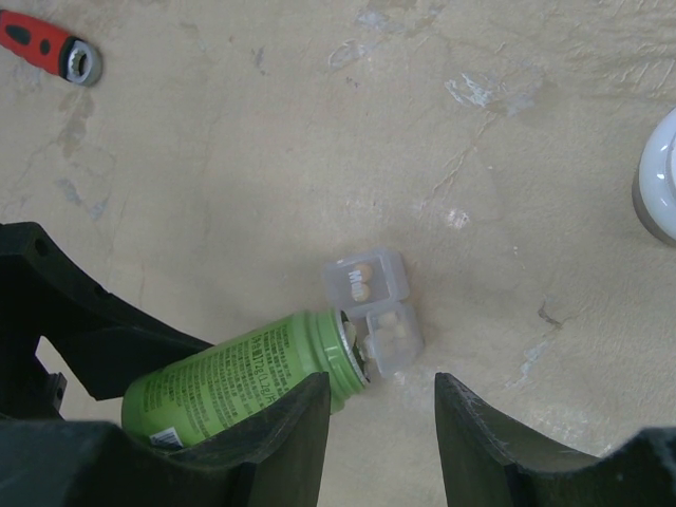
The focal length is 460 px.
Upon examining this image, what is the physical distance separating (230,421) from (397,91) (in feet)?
0.592

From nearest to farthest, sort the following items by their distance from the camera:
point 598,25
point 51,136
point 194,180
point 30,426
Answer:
1. point 30,426
2. point 598,25
3. point 194,180
4. point 51,136

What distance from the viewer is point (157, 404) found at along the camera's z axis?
0.203 metres

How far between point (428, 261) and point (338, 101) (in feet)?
0.344

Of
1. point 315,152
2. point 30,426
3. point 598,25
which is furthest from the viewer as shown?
point 315,152

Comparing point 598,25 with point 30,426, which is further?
point 598,25

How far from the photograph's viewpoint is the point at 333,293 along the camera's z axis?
9.79 inches

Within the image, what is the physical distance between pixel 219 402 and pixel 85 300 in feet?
0.237

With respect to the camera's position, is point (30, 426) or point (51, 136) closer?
point (30, 426)

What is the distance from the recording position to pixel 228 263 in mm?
311

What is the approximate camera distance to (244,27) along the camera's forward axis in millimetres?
298

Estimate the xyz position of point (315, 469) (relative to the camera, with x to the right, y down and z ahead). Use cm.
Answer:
(-0.5, 5.2, 11.1)

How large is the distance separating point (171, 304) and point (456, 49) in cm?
25.5

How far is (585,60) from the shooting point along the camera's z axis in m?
0.193

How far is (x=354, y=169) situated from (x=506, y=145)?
0.277 feet

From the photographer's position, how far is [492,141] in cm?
21.7

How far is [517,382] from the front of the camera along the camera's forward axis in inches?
8.40

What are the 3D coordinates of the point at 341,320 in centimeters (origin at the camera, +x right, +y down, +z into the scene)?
(0.2, 3.0, 20.5)

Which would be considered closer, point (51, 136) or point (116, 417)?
point (116, 417)

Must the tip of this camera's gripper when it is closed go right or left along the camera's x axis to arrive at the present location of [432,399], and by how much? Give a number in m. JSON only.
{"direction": "right", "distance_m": 0.037}

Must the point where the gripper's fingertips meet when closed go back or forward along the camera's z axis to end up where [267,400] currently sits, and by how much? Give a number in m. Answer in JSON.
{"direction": "forward", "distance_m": 0.050}

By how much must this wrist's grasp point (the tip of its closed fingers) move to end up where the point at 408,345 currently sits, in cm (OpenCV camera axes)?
(2.3, 0.9, 8.4)

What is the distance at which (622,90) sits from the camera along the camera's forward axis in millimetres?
186

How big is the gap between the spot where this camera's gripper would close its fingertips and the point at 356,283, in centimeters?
9.0

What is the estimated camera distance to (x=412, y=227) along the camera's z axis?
0.788 feet

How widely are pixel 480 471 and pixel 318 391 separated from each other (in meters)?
0.054

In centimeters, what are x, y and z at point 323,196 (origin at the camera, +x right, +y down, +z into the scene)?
(-0.8, -3.3, 27.0)
